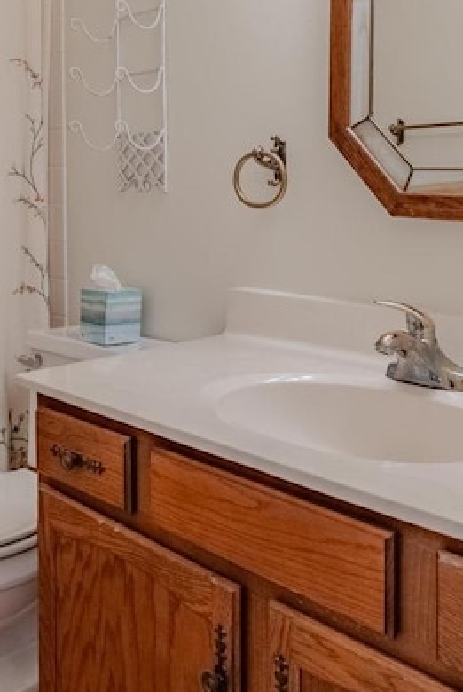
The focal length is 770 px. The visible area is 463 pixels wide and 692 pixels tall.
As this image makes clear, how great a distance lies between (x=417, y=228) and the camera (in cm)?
141

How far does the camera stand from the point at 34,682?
76.1 inches

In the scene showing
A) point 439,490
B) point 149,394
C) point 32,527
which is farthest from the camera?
point 32,527

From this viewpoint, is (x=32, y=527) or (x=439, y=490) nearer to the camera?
(x=439, y=490)

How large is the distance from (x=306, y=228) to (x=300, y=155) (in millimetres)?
151

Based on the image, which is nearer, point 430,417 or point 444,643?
point 444,643

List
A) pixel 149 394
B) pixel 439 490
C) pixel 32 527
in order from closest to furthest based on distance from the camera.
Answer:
pixel 439 490, pixel 149 394, pixel 32 527

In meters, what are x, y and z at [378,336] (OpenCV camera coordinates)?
(0.27, -0.03, 1.45)

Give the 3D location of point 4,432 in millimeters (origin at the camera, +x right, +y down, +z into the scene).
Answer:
(-653, 231, 2257)

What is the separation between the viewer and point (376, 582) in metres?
0.96

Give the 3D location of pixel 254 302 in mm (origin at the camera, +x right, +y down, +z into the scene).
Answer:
(48, -102, 1659)

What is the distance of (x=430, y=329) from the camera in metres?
1.30

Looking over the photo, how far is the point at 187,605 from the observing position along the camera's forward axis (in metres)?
1.21

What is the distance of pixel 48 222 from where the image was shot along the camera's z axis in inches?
88.4

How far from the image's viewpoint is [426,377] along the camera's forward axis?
4.29ft

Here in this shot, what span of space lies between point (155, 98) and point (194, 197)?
28 cm

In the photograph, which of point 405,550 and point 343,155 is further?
point 343,155

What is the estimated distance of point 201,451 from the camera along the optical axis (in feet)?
3.76

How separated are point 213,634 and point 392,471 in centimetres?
39

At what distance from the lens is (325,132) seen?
4.92 ft

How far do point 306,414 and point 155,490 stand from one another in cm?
32

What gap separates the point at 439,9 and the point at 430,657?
100 cm

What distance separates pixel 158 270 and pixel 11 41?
82 centimetres
